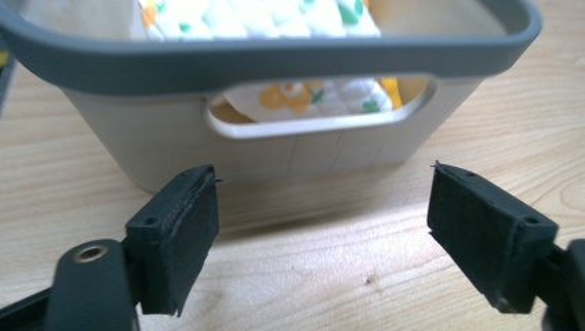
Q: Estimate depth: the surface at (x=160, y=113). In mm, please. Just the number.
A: 95
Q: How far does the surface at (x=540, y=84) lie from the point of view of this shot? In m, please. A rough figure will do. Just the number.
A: 0.26
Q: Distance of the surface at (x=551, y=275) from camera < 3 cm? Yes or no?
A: No.
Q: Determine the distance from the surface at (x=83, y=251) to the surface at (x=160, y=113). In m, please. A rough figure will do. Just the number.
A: 0.05
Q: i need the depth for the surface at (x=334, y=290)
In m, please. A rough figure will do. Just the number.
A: 0.14
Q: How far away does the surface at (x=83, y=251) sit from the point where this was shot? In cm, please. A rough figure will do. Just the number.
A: 6
